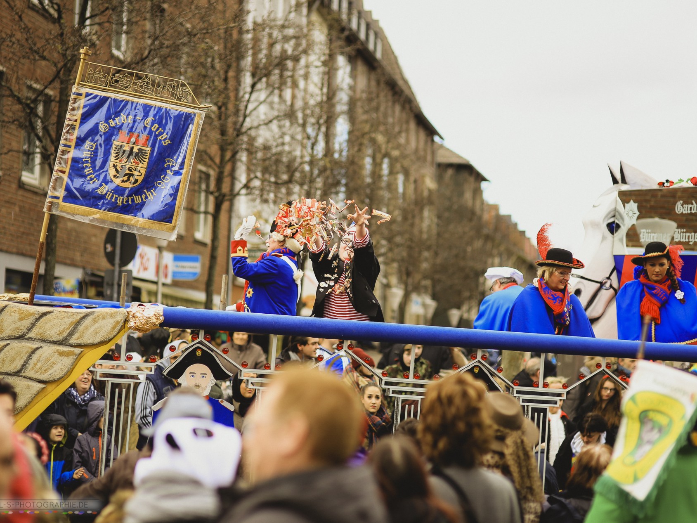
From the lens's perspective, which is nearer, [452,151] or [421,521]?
[421,521]

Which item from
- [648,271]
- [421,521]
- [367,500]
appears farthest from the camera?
[648,271]

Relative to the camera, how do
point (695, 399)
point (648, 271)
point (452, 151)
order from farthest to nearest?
point (452, 151), point (648, 271), point (695, 399)

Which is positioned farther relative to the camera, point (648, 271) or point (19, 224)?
point (19, 224)

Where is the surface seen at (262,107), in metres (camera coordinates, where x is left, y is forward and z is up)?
(2.78, 29.40, 4.96)

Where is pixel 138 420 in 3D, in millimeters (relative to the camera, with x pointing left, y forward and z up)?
(1429, 6205, -1084)

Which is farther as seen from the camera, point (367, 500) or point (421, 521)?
point (421, 521)

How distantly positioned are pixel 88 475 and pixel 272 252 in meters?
2.93

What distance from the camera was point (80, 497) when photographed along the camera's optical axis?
14.7 ft

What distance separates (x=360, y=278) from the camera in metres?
8.61

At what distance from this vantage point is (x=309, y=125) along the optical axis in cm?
2354

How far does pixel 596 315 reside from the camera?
10.8m

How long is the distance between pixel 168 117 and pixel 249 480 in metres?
2.92

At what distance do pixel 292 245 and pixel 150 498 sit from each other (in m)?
5.50

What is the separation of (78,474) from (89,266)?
15232 mm

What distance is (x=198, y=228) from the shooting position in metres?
27.6

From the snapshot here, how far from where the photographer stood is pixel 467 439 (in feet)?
12.2

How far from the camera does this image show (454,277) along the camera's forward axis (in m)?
38.2

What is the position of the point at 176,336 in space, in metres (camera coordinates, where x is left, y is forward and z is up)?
(1.80, 9.51, -0.78)

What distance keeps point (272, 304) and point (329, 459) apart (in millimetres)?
5631

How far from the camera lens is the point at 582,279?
35.8 feet

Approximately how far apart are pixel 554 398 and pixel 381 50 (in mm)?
44272

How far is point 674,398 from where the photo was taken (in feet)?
12.3
